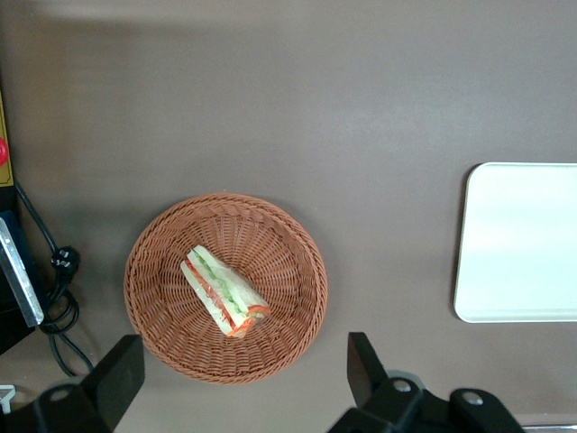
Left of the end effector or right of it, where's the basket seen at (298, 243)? right
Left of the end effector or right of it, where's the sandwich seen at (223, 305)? left
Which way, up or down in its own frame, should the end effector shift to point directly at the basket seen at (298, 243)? down
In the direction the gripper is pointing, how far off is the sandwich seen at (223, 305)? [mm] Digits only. 279
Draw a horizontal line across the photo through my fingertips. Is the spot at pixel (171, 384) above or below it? below
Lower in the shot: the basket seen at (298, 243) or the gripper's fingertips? the gripper's fingertips
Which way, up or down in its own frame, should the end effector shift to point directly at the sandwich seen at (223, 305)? down
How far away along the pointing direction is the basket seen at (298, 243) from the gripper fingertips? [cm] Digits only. 33.6
